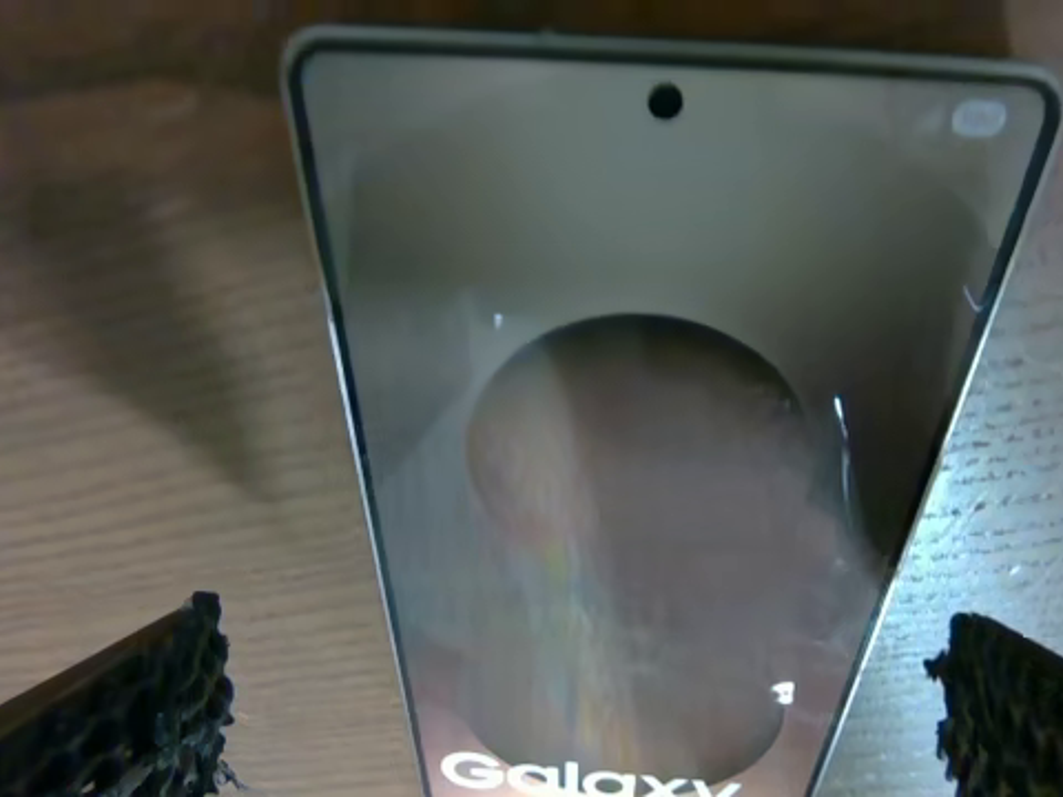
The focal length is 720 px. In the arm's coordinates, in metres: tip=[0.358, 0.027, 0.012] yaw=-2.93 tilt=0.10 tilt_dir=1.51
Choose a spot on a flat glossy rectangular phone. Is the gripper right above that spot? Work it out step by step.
Flat glossy rectangular phone: at (663, 443)
Going straight down, the gripper lands at: (600, 565)
Gap right in the image ≈ 0.008 m
Gap up in the image ≈ 0.023 m
Image right, in the arm's axes = (cos(yaw), sin(yaw)) = (cos(-2.93), sin(-2.93)) = (-0.978, -0.210)
Image up, in the arm's axes = (-sin(yaw), cos(yaw)) = (0.210, -0.978)
Move = gap right × image right + gap up × image up = 0.008 × (-0.978, -0.210) + 0.023 × (0.210, -0.978) = (-0.003, -0.024) m
Target = tip + move = (0.358, 0.027) + (-0.003, -0.024) = (0.355, 0.003) m
Distance to move = √((-0.003)² + (-0.024)²) = 0.024 m
Lined up (within 0.02 m)? 0.024 ≥ 0.02, so no
